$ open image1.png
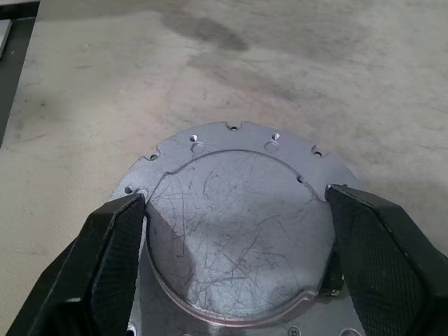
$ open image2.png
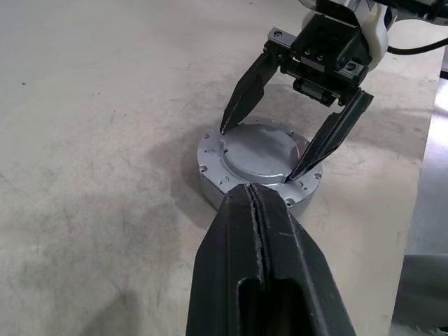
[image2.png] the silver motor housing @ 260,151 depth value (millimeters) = 196
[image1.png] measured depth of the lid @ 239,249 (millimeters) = 95
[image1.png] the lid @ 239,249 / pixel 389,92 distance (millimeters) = 143
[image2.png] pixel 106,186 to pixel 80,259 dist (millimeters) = 60
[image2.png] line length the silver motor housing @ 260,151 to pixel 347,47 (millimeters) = 85
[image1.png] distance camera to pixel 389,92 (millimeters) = 185
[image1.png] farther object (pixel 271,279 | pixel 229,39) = pixel 229,39
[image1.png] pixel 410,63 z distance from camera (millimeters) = 198
